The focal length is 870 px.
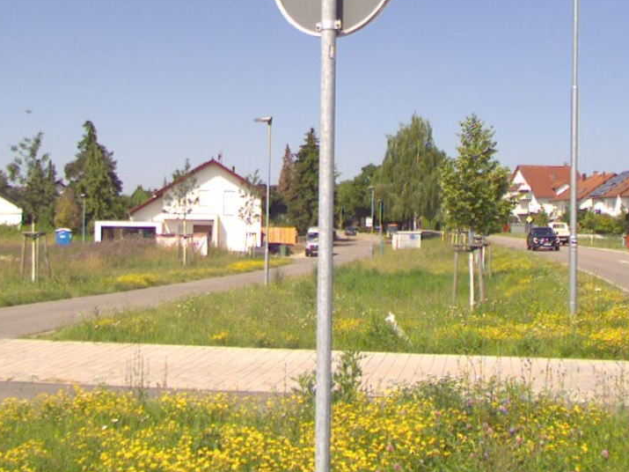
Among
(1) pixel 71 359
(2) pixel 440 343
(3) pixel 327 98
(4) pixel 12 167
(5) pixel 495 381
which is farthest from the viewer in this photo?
(4) pixel 12 167

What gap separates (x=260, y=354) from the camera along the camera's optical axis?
11358mm

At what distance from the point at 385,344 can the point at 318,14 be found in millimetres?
8827

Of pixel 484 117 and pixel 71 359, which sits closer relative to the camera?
pixel 71 359

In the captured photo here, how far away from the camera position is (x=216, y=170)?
7933 centimetres

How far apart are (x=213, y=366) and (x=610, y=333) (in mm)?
5321

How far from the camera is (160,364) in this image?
10700 mm

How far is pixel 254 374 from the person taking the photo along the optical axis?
996cm

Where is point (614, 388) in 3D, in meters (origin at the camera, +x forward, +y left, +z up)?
(9.19, -3.03, -1.49)

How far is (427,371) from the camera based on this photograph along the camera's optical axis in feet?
33.5

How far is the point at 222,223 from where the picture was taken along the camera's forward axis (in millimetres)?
79507

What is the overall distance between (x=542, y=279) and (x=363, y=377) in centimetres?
2000

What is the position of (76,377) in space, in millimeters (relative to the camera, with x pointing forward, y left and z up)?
(9728, 2713, -1541)

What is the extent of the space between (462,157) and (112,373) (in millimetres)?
12625

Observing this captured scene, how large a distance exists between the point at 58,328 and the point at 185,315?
2.78 m

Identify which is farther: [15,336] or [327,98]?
[15,336]

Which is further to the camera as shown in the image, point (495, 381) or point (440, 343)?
point (440, 343)

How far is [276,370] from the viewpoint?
1031cm

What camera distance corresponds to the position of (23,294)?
70.7 ft

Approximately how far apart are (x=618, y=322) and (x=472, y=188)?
7.22 m

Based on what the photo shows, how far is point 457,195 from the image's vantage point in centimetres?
2020

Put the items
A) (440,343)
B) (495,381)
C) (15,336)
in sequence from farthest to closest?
(15,336) → (440,343) → (495,381)

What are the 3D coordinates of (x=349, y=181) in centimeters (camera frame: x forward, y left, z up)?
(348, -13, 21)
